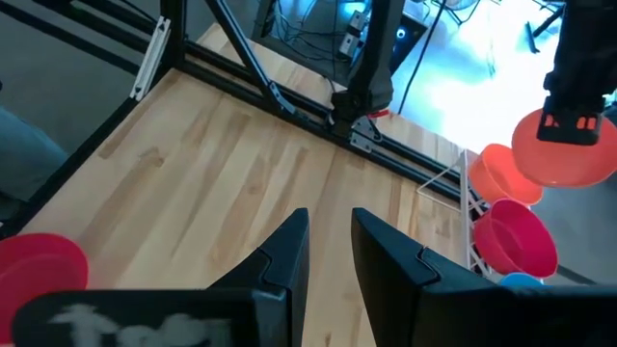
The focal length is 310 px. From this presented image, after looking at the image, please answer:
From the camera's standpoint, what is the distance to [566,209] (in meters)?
2.37

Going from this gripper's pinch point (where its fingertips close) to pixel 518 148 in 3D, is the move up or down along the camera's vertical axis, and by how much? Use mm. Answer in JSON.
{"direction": "up", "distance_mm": 53}

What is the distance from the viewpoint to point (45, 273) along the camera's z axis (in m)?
0.39

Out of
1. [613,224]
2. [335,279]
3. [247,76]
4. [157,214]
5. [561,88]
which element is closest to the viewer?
[561,88]

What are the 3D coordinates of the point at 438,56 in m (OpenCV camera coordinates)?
(1.232, -1.089, 2.936)

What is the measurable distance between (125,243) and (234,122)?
0.945ft

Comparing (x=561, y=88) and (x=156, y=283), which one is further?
(x=156, y=283)

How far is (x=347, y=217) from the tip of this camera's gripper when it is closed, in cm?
49.4

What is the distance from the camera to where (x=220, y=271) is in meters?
0.47

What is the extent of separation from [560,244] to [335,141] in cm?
230.3

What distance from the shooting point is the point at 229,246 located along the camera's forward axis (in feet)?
1.61

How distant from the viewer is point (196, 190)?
51.8 centimetres

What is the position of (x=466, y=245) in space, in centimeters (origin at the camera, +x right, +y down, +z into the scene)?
(23.1, 10.6, 45.4)

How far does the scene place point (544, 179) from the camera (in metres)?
0.44

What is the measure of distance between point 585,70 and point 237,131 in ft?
1.69

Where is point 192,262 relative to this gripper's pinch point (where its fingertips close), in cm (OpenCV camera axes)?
(-17.9, 11.4, 35.0)

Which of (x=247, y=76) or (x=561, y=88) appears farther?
(x=247, y=76)

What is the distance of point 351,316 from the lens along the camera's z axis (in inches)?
19.67

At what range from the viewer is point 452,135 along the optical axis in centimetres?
234.4

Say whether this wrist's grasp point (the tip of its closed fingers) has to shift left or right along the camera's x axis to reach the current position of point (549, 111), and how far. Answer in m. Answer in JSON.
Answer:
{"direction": "right", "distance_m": 0.283}

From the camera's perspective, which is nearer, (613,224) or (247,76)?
(247,76)

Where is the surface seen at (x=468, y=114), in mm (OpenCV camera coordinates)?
(1334, -480, 2590)

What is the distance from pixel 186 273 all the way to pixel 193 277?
1.1cm

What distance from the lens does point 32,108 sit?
4.364 ft

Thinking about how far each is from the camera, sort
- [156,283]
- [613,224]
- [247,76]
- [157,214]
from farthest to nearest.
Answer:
[613,224] → [247,76] → [157,214] → [156,283]

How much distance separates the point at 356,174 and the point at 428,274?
598 mm

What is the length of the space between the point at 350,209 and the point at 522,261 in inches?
11.20
